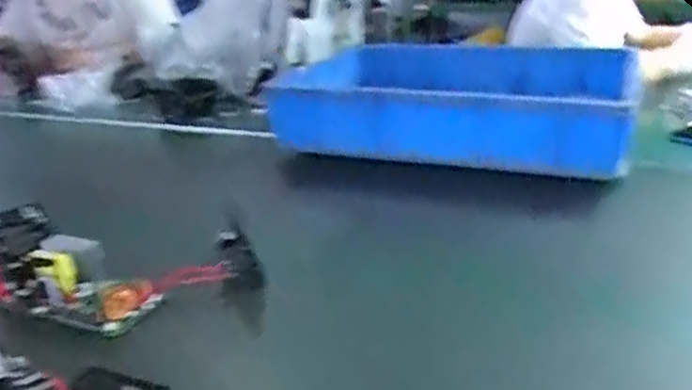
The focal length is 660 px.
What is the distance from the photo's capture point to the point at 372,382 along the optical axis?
1187 mm

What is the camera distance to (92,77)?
1747 millimetres

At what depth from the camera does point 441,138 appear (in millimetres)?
1044

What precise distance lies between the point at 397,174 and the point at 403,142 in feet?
0.189

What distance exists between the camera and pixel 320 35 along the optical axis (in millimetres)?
1789

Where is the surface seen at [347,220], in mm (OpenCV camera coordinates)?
(2, 42, 1073)

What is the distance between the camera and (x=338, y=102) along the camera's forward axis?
1071 mm

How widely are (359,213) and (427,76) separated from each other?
0.402m

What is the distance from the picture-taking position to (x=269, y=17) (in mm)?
1400

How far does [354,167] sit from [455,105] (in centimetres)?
20.6

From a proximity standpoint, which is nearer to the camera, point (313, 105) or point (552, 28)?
point (313, 105)

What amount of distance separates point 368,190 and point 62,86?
1149mm

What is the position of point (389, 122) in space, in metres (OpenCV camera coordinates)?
(0.070, -0.115, 1.054)

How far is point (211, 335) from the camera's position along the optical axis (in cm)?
82.1

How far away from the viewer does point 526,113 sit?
0.967 m

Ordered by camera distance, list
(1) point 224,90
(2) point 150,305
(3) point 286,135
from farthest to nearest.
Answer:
(1) point 224,90 → (3) point 286,135 → (2) point 150,305

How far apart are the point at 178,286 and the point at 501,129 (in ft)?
1.723

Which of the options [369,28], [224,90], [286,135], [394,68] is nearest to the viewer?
[286,135]

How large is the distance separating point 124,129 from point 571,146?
125.4 centimetres

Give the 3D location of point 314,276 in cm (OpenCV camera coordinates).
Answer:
(-5.2, 13.5, 109.2)

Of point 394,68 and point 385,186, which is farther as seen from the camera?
point 394,68

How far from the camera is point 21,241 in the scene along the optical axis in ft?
2.869

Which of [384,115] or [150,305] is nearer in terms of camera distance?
[150,305]
